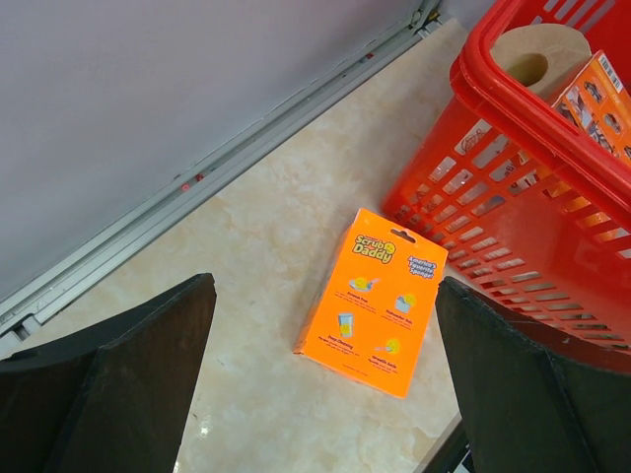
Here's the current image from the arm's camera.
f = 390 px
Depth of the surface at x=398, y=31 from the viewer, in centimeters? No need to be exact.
About 56 cm
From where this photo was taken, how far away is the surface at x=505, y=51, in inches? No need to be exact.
About 16 in
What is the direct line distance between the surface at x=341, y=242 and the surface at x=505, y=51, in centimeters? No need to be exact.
About 27 cm
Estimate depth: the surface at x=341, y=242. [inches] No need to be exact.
About 15 in
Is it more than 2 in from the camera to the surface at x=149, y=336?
Yep
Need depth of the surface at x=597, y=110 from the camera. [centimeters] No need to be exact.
About 30 cm
